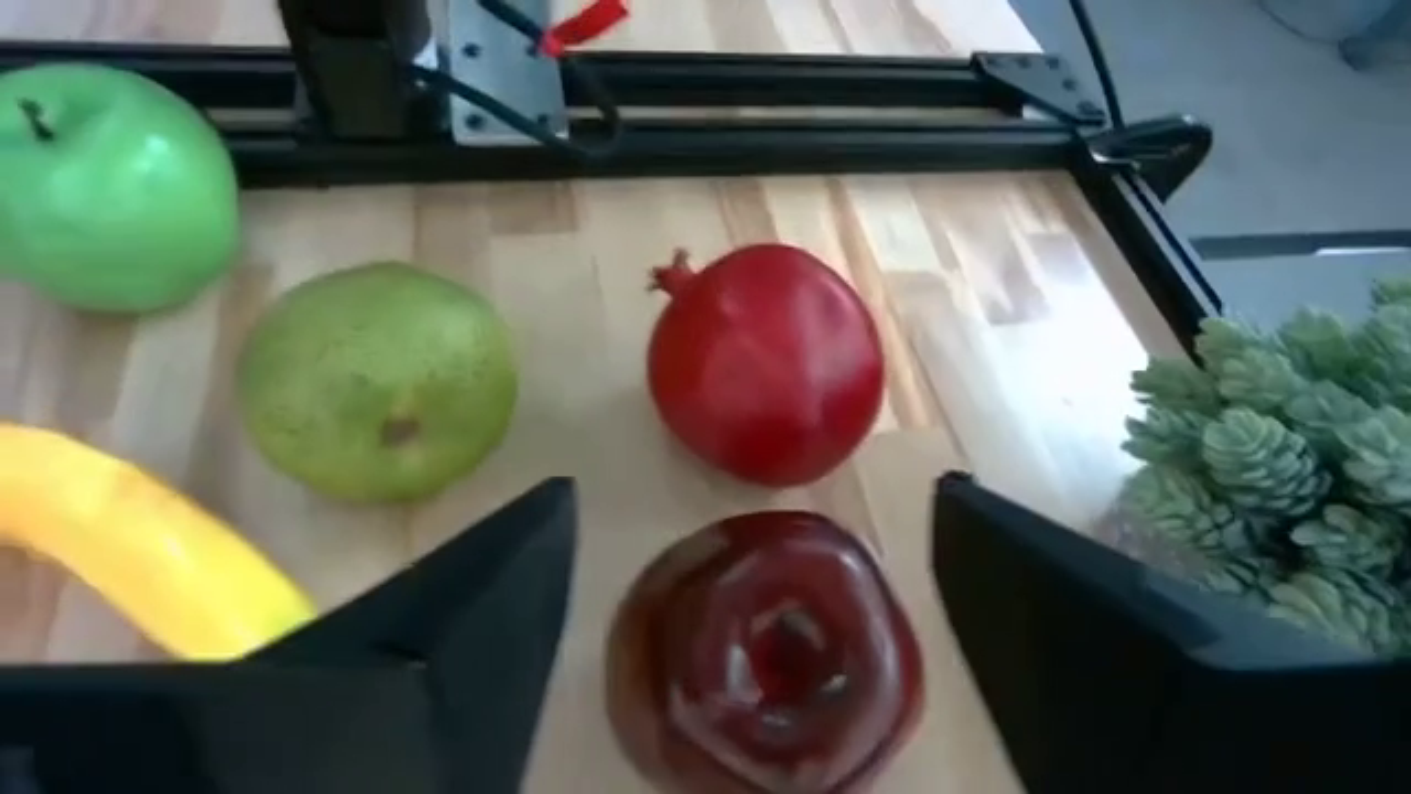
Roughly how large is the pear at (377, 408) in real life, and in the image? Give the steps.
Actual size ~ 7.1 cm
Opposite edges: (371, 263), (382, 499)
Size in the image = sqrt((382 - 371)**2 + (499 - 263)**2) = 236 px
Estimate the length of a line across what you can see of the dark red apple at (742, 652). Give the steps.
Actual size ~ 7.2 cm
Opposite edges: (607, 652), (918, 652)
Size in the image = 918 - 607 = 311 px
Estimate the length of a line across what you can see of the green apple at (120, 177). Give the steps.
Actual size ~ 8.0 cm
Opposite edges: (120, 71), (120, 309)
Size in the image = 309 - 71 = 238 px
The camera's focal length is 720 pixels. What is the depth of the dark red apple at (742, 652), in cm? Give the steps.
Depth = focal length * actual size / size in the image = 720 * 7.2 / 311 = 16.7 cm
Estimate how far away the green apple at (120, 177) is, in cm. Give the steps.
Depth = focal length * actual size / size in the image = 720 * 8.0 / 238 = 24.2 cm
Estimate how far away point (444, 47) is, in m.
0.313
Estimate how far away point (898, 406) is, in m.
0.297
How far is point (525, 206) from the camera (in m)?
0.327
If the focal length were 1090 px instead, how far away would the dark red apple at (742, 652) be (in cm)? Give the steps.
Depth = focal length * actual size / size in the image = 1090 * 7.2 / 311 = 25.2 cm
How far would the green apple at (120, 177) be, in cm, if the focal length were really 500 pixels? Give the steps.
Depth = focal length * actual size / size in the image = 500 * 8.0 / 238 = 16.8 cm
